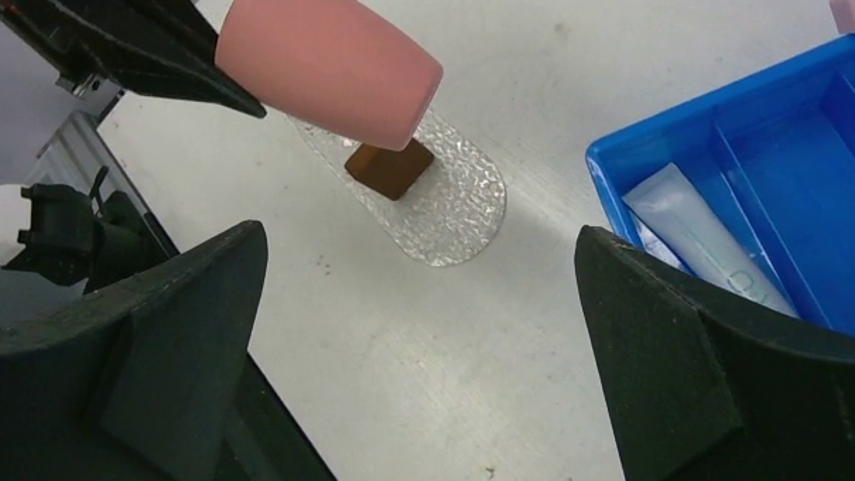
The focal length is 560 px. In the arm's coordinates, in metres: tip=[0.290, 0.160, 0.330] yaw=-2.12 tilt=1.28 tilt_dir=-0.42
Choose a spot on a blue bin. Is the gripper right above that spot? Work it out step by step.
Blue bin: pixel (729, 99)
Going straight down, the gripper lands at: (592, 341)
Offset right in the image ≈ 0.115 m
Offset up in the image ≈ 0.143 m
Image right, in the arm's axes = (cos(yaw), sin(yaw)) = (cos(-2.12), sin(-2.12)) = (-0.522, -0.853)
Image up, in the arm's axes = (-sin(yaw), cos(yaw)) = (0.853, -0.522)
Move = offset right × image right + offset up × image up = 0.115 × (-0.522, -0.853) + 0.143 × (0.853, -0.522) = (0.062, -0.173) m
Goal = tip + move = (0.290, 0.160) + (0.062, -0.173) = (0.352, -0.013) m
Distance to move = √(0.062² + (-0.173)²) = 0.184 m
Lined up (within 0.02 m)? 0.184 ≥ 0.02, so no
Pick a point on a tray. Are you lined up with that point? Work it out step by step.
Tray: pixel (461, 214)
Going straight down, the gripper lands at: (592, 341)
Offset right in the image ≈ -0.105 m
Offset up in the image ≈ 0.115 m
Image right, in the arm's axes = (cos(yaw), sin(yaw)) = (cos(-2.12), sin(-2.12)) = (-0.522, -0.853)
Image up, in the arm's axes = (-sin(yaw), cos(yaw)) = (0.853, -0.522)
Move = offset right × image right + offset up × image up = -0.105 × (-0.522, -0.853) + 0.115 × (0.853, -0.522) = (0.153, 0.030) m
Goal = tip + move = (0.290, 0.160) + (0.153, 0.030) = (0.443, 0.190) m
Distance to move = √(0.153² + 0.030²) = 0.156 m
Lined up (within 0.02 m)? 0.156 ≥ 0.02, so no
